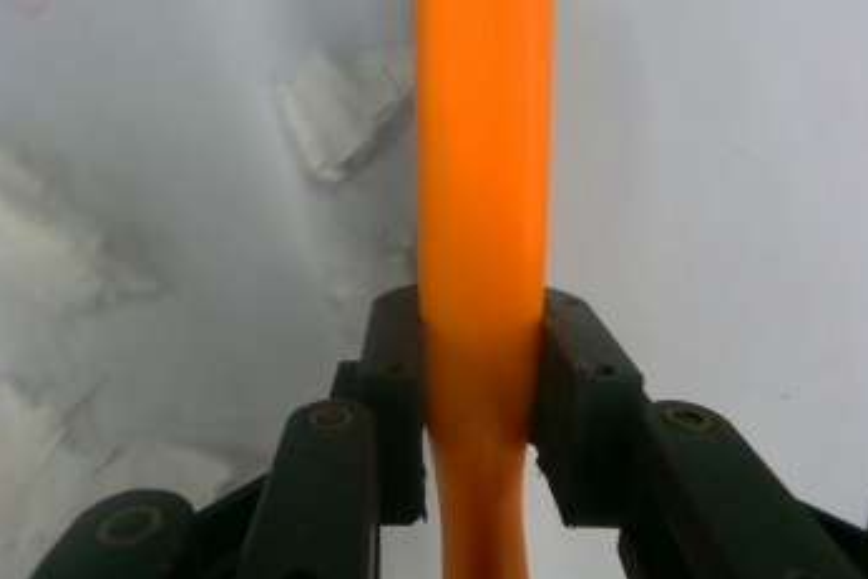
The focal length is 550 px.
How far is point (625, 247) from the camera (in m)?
0.163
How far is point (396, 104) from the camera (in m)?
0.149
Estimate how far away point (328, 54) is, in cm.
14.9
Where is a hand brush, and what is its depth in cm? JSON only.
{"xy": [484, 190], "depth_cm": 8.5}
